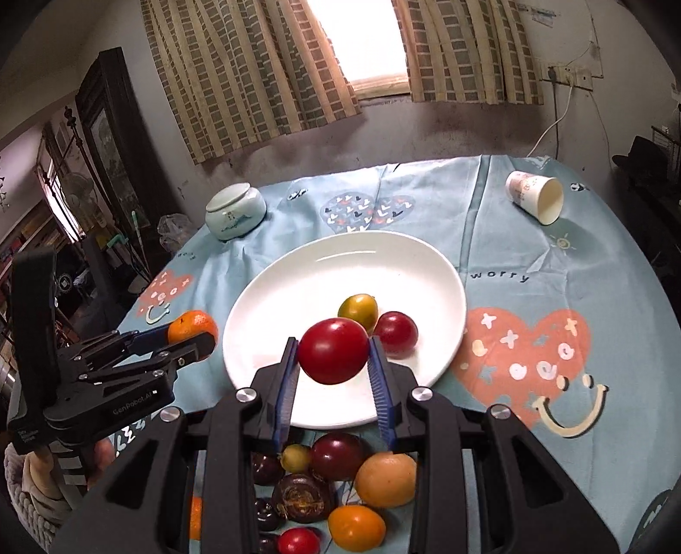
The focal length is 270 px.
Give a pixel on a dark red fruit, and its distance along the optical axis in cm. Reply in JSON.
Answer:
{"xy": [396, 331], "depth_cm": 21.4}

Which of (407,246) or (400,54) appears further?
(400,54)

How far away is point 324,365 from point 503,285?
241mm

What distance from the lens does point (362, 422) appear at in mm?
168

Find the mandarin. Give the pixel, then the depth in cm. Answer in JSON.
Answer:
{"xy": [192, 328], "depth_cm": 18.3}

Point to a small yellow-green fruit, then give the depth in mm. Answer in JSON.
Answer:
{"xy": [358, 310], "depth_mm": 243}

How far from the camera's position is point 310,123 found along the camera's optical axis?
86.2 cm

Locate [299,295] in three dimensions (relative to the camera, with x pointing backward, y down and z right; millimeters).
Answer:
(-332, 24, -52)

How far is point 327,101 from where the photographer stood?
79.9 centimetres

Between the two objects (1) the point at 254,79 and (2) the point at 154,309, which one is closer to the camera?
(2) the point at 154,309

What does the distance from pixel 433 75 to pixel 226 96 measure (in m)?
0.864

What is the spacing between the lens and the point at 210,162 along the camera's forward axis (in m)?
1.205

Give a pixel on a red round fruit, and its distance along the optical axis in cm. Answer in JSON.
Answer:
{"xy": [333, 350], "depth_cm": 10.6}

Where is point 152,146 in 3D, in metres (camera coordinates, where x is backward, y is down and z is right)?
(-1.179, -0.802, -1.148)

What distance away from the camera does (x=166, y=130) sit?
1.100 metres

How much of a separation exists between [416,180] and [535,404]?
1.413ft

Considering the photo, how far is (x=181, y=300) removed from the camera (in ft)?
1.332

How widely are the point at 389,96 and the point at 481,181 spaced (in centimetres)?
63.2

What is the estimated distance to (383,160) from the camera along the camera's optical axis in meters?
1.004

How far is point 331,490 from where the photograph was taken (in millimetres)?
154

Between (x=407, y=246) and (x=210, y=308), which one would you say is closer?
(x=407, y=246)
